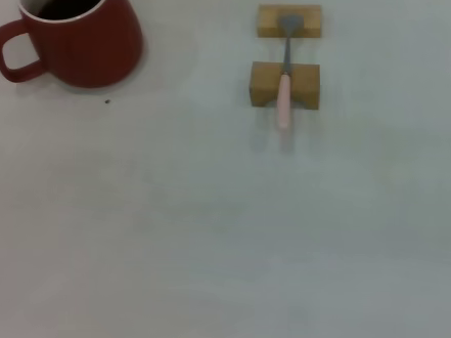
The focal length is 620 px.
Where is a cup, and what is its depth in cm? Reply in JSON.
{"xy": [80, 29], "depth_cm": 50.9}
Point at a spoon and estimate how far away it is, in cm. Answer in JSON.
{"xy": [284, 75], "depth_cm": 54.0}
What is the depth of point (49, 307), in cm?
47.5
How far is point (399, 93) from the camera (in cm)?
57.1
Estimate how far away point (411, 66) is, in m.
0.587
